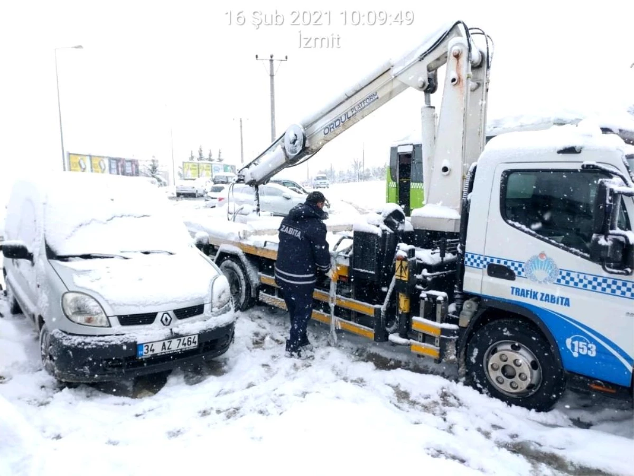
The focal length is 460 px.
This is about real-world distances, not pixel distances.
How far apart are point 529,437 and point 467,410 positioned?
50cm

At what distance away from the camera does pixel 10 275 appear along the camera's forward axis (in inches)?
225

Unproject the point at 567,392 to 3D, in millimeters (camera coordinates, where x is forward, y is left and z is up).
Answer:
(4180, -2290, -1407)

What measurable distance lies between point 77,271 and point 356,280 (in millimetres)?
2704

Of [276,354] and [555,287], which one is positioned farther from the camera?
[276,354]

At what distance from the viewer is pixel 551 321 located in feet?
11.6

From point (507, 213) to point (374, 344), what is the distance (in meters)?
2.35

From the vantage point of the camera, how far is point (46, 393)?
12.8 feet

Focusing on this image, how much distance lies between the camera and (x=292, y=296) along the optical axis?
5.00 m

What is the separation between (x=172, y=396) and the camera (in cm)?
396

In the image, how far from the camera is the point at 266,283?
6.08 metres

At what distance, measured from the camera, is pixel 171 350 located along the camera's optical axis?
13.3 ft

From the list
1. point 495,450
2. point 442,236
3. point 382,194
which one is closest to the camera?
point 495,450

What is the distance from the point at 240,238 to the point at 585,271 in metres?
4.34

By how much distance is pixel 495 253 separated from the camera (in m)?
3.80

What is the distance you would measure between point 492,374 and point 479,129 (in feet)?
8.10

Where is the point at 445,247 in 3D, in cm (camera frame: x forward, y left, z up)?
(449, -126, -9)

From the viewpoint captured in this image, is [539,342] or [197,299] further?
[197,299]

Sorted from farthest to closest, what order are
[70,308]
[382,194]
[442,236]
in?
[382,194]
[442,236]
[70,308]

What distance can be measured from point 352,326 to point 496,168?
2250mm

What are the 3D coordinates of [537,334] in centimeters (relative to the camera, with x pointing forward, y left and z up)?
(367, -177, -77)

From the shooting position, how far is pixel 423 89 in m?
5.15
